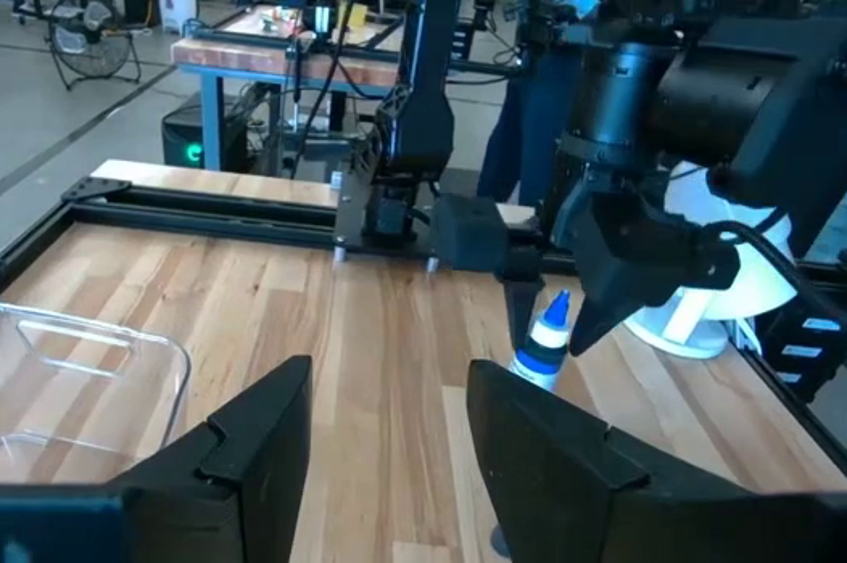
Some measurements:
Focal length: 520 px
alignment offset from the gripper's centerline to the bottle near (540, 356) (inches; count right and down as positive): (+4.9, +4.6)
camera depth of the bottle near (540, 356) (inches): 14.9
